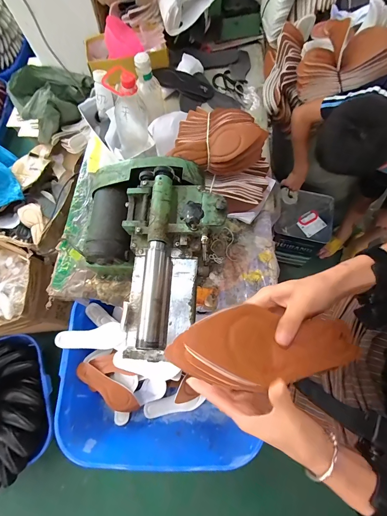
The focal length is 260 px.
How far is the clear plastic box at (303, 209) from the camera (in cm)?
112.8
